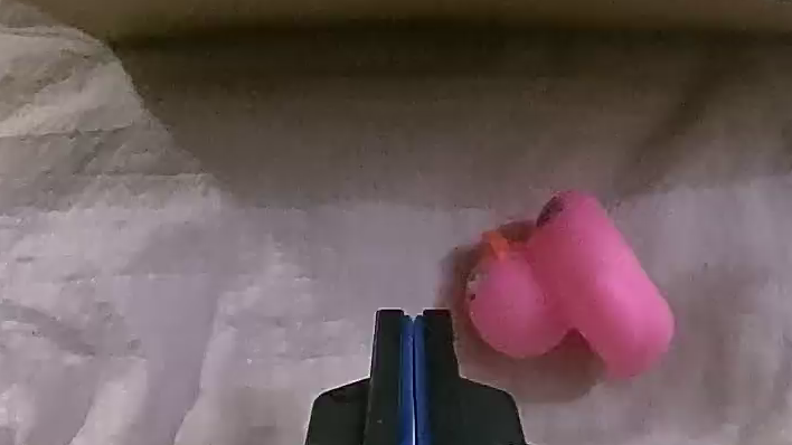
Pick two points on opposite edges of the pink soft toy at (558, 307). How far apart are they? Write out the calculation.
Physical size ≈ 3.9 cm
Edges: (496, 349), (635, 257)
Size in the image = √((635 - 496)² + (349 - 257)²) = 167 px
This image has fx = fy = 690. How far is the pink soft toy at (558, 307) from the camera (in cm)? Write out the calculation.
Distance = focal length · physical size / size in the image = 690 · 3.9 / 167 = 16.1 cm
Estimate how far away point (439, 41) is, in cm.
19.2
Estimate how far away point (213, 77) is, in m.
0.18
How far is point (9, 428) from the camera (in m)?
0.14
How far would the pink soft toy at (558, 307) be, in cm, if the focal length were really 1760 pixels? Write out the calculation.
Distance = focal length · physical size / size in the image = 1760 · 3.9 / 167 = 41.1 cm
